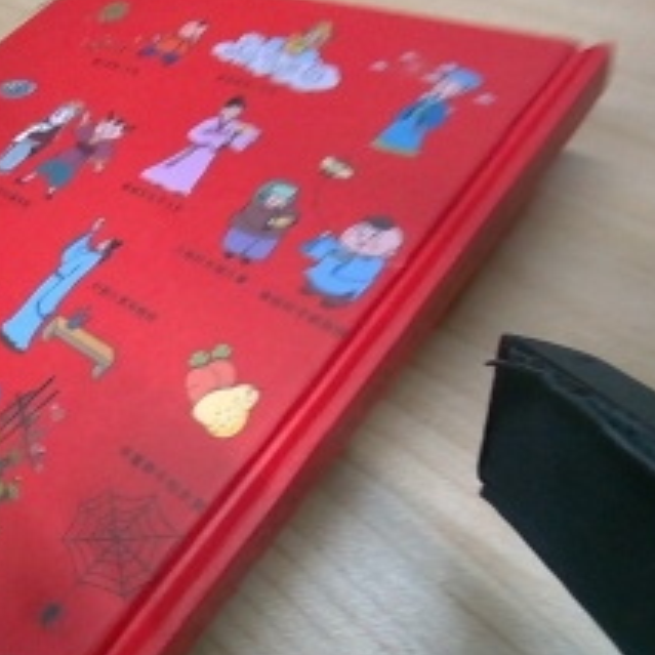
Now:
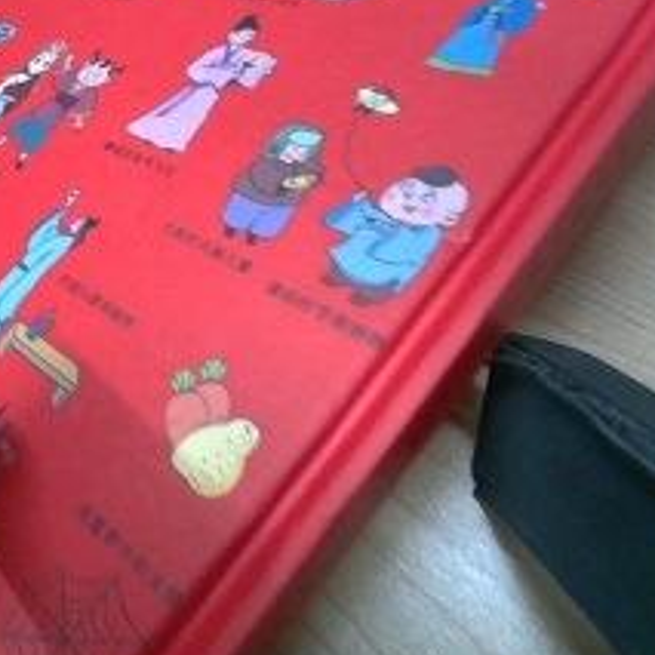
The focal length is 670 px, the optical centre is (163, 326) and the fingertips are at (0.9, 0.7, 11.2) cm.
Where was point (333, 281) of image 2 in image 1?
[308, 291]
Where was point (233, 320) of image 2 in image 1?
[234, 317]
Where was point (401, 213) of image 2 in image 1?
[355, 247]
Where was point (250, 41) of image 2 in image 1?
[238, 116]
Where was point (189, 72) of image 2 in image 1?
[189, 135]
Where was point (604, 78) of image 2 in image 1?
[490, 165]
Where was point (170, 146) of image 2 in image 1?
[178, 189]
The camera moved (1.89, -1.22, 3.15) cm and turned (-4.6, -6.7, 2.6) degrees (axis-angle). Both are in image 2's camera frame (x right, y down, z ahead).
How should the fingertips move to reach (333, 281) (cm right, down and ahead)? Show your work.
Same point in image 1: (308, 291)
Lens distortion: small
Without the rotation = (308, 291) rotated by (4.6, 6.7, -2.6) degrees = (391, 226)
Disparity in x = 391 − 333 = 58 px
Pixels from centre = 391 − 163 = 228 px
Depth = (focal length × move right − pixels from centre × move ahead) ÷ disparity = (670 × 1.89 − 228 × 3.15) ÷ 58 = (1266.3 − 718.2) ÷ 58 = 548.1 ÷ 58 = 9.5 cm
Right of the camera = (x − centre x) × depth ÷ focal length = (333 − 163) × 9.5 ÷ 670 = 2.4 cm
Down from the camera = (y − centre y) × depth ÷ focal length = (281 − 326) × 9.5 ÷ 670 = -0.6 cm
Offset = (right, down, depth) − fingertips = (2.4, -0.6, 9.5) − (0.9, 0.7, 11.2) = (1.5, -1.3, -1.7) cm
Between the fingers? maybe
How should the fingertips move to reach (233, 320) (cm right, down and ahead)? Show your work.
Same point in image 1: (234, 317)
Lens distortion: small
Without the rotation = (234, 317) rotated by (4.6, 6.7, -2.6) degrees = (313, 257)
Disparity in x = 313 − 233 = 80 px
Pixels from centre = 313 − 163 = 150 px
Depth = (focal length × move right − pixels from centre × move ahead) ÷ disparity = (670 × 1.89 − 150 × 3.15) ÷ 80 = (1266.3 − 472.5) ÷ 80 = 793.8 ÷ 80 = 9.9 cm
Right of the camera = (x − centre x) × depth ÷ focal length = (233 − 163) × 9.9 ÷ 670 = 1.0 cm
Down from the camera = (y − centre y) × depth ÷ focal length = (320 − 326) × 9.9 ÷ 670 = -0.1 cm
Offset = (right, down, depth) − fingertips = (1.0, -0.1, 9.9) − (0.9, 0.7, 11.2) = (0.1, -0.8, -1.3) cm
Between the fingers? maybe
